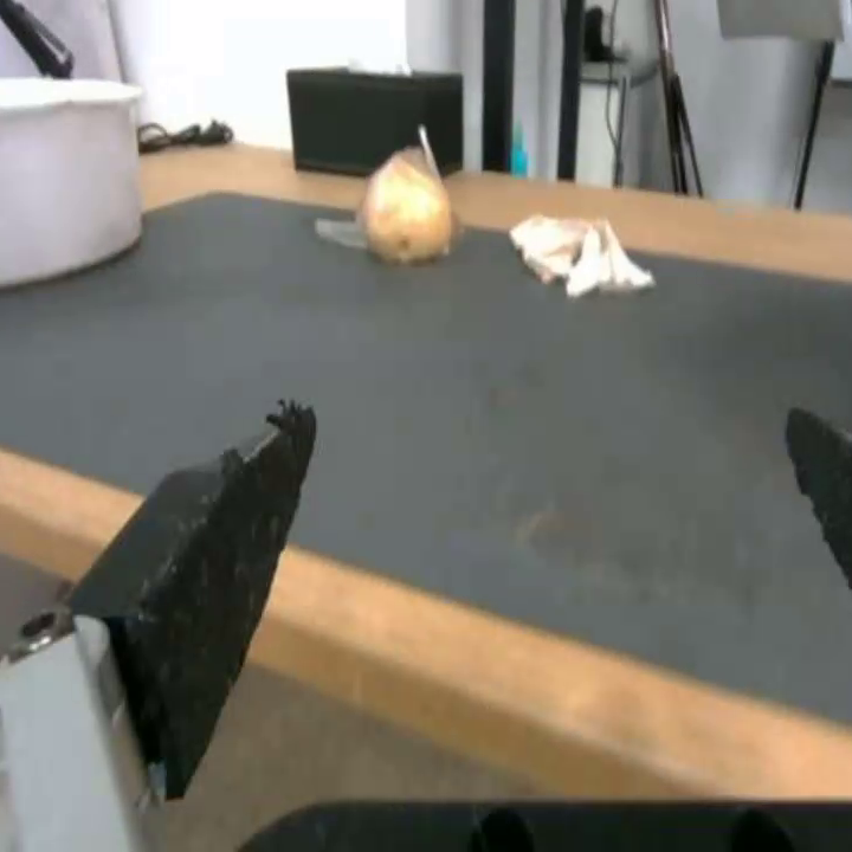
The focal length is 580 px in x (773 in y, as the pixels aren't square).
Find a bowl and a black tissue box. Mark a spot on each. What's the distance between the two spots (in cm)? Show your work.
Bowl: pixel (34, 179), depth ≈ 40.4 cm
Black tissue box: pixel (373, 104), depth ≈ 74.0 cm
Difference across the image ≈ 24.1 cm
Depth difference = 74.0 - 40.4 = 33.6 cm
Total distance = sqrt(difference across the image^2 + depth difference^2) = sqrt(24.1^2 + 33.6^2) = 41.3 cm
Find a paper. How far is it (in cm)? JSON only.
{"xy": [578, 253], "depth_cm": 49.0}
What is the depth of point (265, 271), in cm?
44.8
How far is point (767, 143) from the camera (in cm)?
243.7
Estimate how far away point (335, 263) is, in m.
0.47
